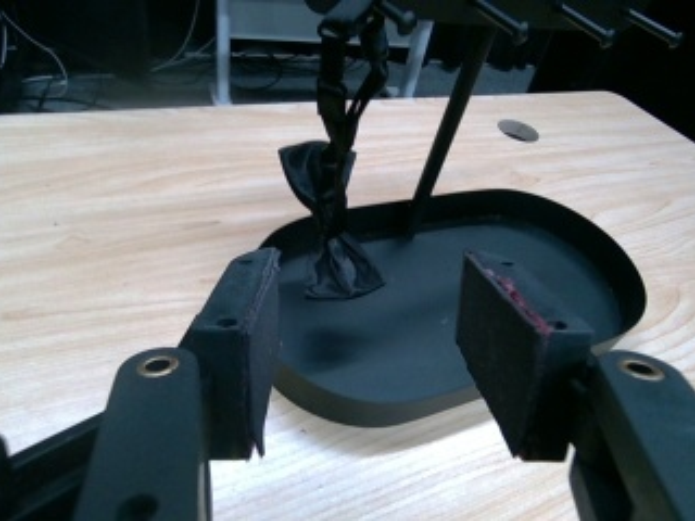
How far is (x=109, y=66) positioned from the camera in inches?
58.38

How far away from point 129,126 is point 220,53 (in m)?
1.28

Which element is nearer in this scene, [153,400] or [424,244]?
[153,400]

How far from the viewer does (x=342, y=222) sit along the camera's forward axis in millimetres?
275

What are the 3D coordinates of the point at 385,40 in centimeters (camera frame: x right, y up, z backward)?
(1.7, 9.9, -21.2)

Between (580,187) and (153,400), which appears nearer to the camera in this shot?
(153,400)

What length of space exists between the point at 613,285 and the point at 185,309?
0.33 meters

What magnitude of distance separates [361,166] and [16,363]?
31.4 centimetres

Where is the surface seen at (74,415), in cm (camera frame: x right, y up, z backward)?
(-14.2, -8.1, -23.8)

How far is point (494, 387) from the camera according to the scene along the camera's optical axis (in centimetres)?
8.8

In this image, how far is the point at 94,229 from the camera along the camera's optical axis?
1.079 feet

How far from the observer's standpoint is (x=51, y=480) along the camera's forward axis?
5.9 cm

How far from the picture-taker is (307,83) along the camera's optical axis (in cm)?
192.7

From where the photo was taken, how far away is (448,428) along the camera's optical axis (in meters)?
0.28

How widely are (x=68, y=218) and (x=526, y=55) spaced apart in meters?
2.56

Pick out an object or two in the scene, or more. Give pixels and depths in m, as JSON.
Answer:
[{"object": "dark bow", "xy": [326, 181], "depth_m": 0.266}]

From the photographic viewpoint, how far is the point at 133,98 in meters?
1.62
